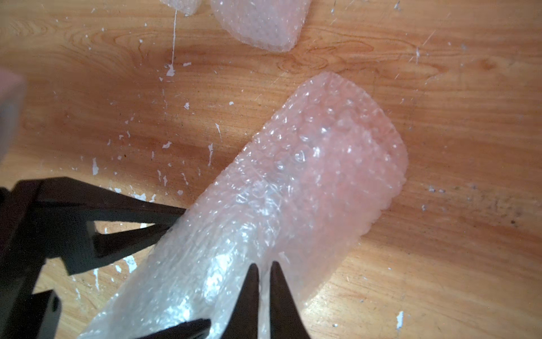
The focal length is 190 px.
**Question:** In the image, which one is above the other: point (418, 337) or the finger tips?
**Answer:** the finger tips

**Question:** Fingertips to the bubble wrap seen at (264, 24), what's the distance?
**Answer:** 16.7 cm

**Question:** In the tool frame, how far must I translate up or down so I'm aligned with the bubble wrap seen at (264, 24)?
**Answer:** 11.5 cm up

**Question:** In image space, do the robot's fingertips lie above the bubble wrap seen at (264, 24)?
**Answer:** no

